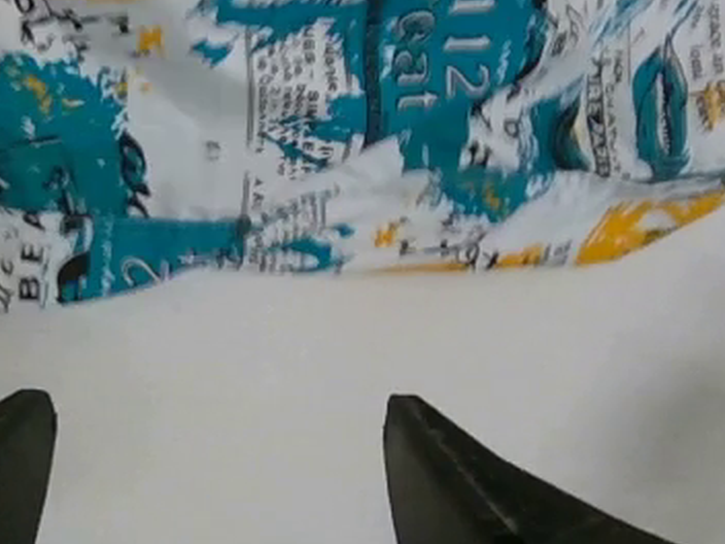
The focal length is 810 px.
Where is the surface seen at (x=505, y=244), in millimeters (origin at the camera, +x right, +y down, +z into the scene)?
(66, -13, 400)

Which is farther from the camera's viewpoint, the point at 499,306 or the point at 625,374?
the point at 625,374

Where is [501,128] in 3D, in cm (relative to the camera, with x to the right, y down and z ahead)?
(5.8, -6.1, 36.4)

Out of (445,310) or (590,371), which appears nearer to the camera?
(445,310)

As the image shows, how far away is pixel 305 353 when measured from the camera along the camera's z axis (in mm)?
401

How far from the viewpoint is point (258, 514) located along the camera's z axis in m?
0.422

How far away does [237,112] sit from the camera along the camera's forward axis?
0.330 metres

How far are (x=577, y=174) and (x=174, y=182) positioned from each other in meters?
0.184

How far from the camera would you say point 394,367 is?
0.434 meters

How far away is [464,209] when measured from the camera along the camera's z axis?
0.380 m

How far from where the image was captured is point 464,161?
36.7 cm

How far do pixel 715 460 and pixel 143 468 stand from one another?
0.448 m

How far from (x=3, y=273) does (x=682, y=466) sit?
0.502m

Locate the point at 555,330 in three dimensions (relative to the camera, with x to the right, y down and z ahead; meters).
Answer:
(0.110, 0.035, 0.488)

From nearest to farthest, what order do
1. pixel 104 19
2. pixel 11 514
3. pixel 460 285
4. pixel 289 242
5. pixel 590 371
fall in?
pixel 11 514, pixel 104 19, pixel 289 242, pixel 460 285, pixel 590 371

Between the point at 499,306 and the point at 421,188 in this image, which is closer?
the point at 421,188

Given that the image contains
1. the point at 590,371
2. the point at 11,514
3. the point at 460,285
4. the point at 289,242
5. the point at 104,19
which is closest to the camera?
the point at 11,514

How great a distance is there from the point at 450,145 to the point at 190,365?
15.2cm

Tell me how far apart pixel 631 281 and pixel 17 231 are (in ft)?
1.169

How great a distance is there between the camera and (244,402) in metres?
0.392

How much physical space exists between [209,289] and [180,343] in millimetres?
28

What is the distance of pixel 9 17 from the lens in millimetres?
278

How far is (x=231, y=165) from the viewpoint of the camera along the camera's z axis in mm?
338
